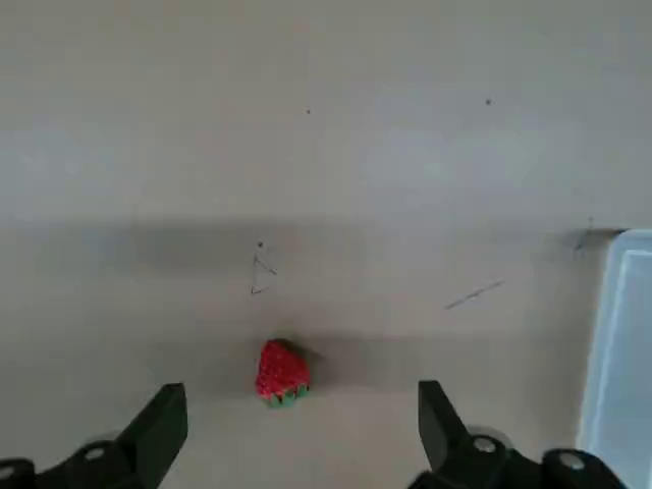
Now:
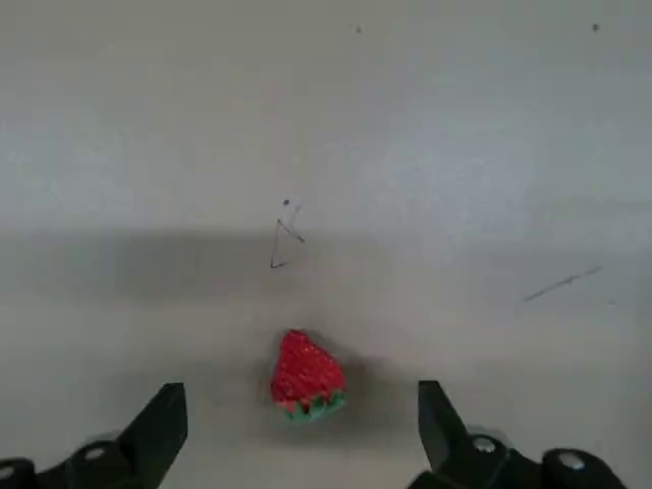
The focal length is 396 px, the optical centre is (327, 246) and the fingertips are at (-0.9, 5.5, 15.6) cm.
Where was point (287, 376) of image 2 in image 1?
[266, 375]
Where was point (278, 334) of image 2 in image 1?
[259, 343]
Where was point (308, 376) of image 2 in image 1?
[281, 375]
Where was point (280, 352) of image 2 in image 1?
[261, 358]
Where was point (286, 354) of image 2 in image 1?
[265, 359]
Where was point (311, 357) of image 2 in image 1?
[284, 361]
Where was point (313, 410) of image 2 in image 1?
[285, 399]
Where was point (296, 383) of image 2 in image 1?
[273, 380]
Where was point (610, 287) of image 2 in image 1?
[510, 297]
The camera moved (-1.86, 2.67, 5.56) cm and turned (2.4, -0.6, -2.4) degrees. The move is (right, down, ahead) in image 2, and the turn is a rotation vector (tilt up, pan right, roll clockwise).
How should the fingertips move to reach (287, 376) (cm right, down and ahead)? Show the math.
Match in image 1: (266, 375)
Lens distortion: small
Without the rotation = (266, 375) rotated by (-2.4, 0.6, 2.4) degrees = (264, 391)
Shift in x = 264 - 287 = -23 px
Pixels from centre = 264 - 327 = -63 px
Depth = (focal length · move right - pixels from centre · move ahead) / shift = (396 · (-1.86) - (-63) · 5.56) / (-23) = (-736.56 - (-350.28)) / (-23) = -386.28 / (-23) = 16.8 cm
Right of the camera = (x - centre x) · depth / focal length = (287 - 327) · 16.8 / 396 = -1.7 cm
Down from the camera = (y - centre y) · depth / focal length = (376 - 246) · 16.8 / 396 = 5.5 cm
Offset = (right, down, depth) - fingertips = (-1.7, 5.5, 16.8) - (-0.9, 5.5, 15.6) = (-0.8, 0.0, 1.2) cm
If I closed now, would that point be between the fingertips? maybe
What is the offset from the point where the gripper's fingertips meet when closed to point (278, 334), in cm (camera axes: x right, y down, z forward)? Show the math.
Match in image 1: (259, 343)
Lens distortion: small
Without the rotation = (259, 343) rotated by (-2.4, 0.6, 2.4) degrees = (258, 358)
Shift in y = 358 - 334 = 24 px
Pixels from centre = 358 - 246 = 112 px
Depth = (focal length · move down - pixels from centre · move ahead) / shift = (396 · 2.67 - 112 · 5.56) / 24 = (1057.32 - 622.72) / 24 = 434.6 / 24 = 18.1 cm
Right of the camera = (x - centre x) · depth / focal length = (278 - 327) · 18.1 / 396 = -2.2 cm
Down from the camera = (y - centre y) · depth / focal length = (334 - 246) · 18.1 / 396 = 4.0 cm
Offset = (right, down, depth) - fingertips = (-2.2, 4.0, 18.1) - (-0.9, 5.5, 15.6) = (-1.3, -1.5, 2.5) cm
If I closed now, would that point be between the fingertips? no
